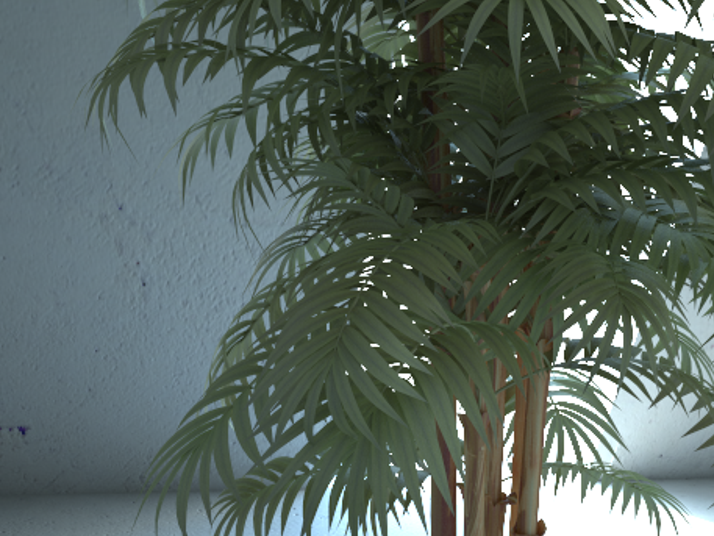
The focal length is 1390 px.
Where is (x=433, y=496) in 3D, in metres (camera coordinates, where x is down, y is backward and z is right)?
(0.25, -1.50, 0.08)

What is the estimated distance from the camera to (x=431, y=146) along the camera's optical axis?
1.46m

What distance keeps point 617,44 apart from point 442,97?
30 centimetres

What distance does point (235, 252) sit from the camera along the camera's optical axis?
2843mm

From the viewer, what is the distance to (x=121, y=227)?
2768 millimetres

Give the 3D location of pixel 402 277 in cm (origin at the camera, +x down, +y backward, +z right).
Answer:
(1, -111, 4)

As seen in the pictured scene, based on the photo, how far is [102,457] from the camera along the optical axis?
324 cm

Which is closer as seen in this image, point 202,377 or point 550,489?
point 202,377

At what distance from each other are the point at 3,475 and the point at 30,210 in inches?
31.9

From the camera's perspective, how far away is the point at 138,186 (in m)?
2.70

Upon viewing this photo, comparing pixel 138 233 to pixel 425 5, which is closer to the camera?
pixel 425 5

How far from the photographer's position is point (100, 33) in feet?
8.06

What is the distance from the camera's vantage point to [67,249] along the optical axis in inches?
110

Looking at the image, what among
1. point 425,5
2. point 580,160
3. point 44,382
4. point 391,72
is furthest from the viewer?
point 44,382

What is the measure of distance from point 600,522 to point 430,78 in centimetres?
201

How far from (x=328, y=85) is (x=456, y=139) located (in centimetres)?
19

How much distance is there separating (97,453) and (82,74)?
3.47 ft

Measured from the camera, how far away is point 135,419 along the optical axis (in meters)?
3.16

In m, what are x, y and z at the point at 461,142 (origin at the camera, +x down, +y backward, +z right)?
(-0.12, -1.35, 0.10)

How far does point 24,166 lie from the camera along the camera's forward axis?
8.67ft

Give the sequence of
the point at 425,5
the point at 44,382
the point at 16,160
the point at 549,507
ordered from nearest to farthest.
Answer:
the point at 425,5 < the point at 16,160 < the point at 44,382 < the point at 549,507

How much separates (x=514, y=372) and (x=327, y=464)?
185 millimetres

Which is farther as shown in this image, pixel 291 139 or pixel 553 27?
pixel 291 139
